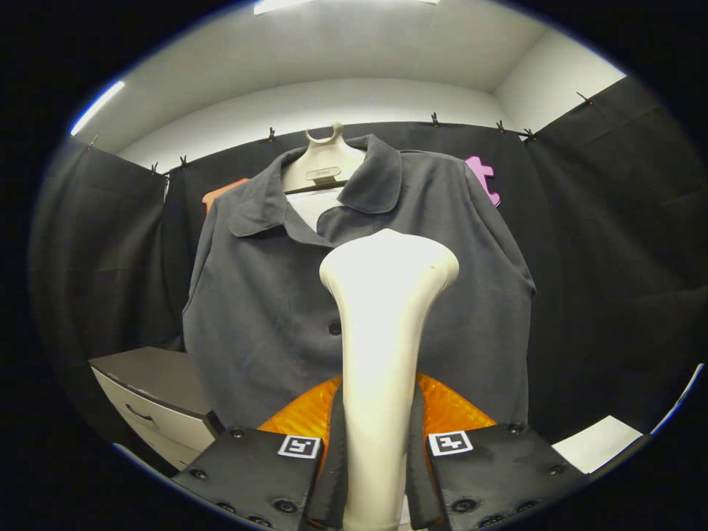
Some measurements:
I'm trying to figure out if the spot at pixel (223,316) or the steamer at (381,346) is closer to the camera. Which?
steamer at (381,346)
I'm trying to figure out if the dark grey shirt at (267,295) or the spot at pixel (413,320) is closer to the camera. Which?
spot at pixel (413,320)
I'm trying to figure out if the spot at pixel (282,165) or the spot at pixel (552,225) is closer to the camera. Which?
spot at pixel (282,165)
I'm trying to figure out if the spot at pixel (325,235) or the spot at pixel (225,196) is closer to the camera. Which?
spot at pixel (325,235)
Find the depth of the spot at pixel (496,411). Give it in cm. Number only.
18.8
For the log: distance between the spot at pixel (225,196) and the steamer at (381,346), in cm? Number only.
36.0
